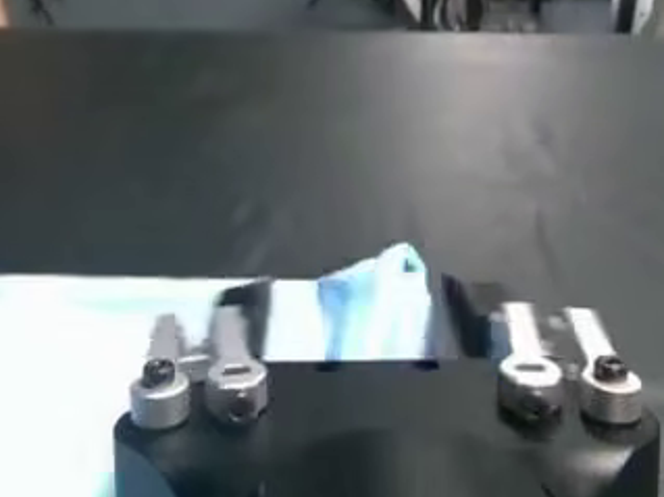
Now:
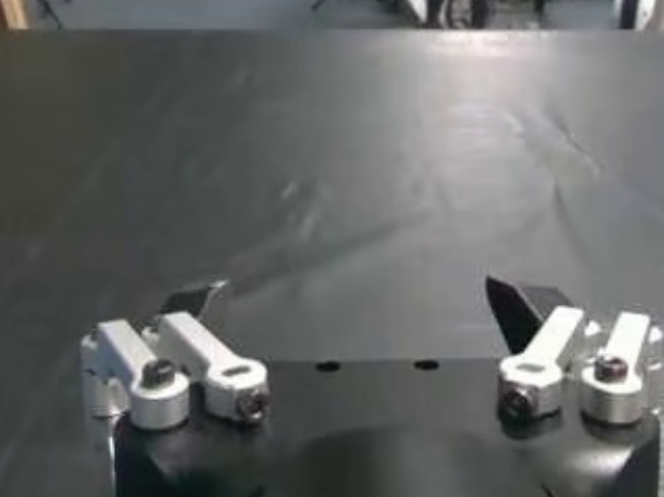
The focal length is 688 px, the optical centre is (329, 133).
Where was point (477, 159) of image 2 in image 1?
[452, 178]
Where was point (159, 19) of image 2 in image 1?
[151, 16]
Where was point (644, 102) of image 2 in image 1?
[638, 115]
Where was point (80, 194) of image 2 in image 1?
[7, 216]
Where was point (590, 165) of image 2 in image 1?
[576, 187]
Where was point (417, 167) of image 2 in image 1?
[385, 187]
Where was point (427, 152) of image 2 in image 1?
[398, 171]
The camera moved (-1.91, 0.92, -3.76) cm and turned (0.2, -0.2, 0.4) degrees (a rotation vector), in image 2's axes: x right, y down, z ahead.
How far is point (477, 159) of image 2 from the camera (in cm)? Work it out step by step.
Same point in image 1: (452, 178)
Lens distortion: small
Corrected for the turn = (452, 178) rotated by (-0.2, 0.2, -0.4) degrees = (455, 180)
Parallax in x = 455 - 477 = -22 px
Pixels from centre = 455 - 329 = 126 px
Depth = (focal length * move right - pixels from centre * move ahead) / parallax = (688 * (-1.91) - 126 * (-3.76)) / (-22) = (-1314.08 - (-473.76)) / (-22) = -840.32 / (-22) = 38.2 cm
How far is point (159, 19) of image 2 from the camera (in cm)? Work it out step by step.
Same point in image 1: (151, 16)
Lens distortion: small
Corrected for the turn = (151, 16) rotated by (-0.2, 0.2, -0.4) degrees = (153, 20)
Parallax in x = 153 - 159 = -6 px, too small to triangulate
Depth ~ 338.3 cm
